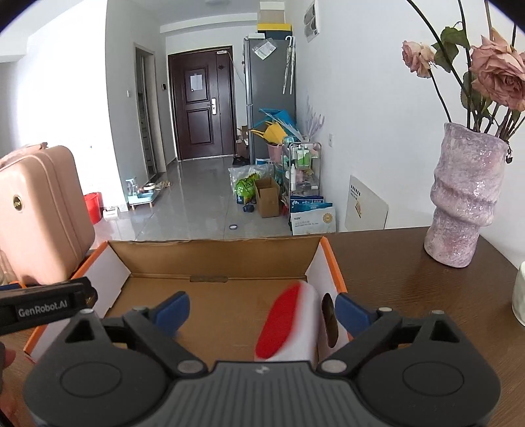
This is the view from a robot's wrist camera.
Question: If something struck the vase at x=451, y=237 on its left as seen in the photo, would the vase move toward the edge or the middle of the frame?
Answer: the edge

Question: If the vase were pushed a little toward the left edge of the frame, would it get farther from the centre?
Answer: no

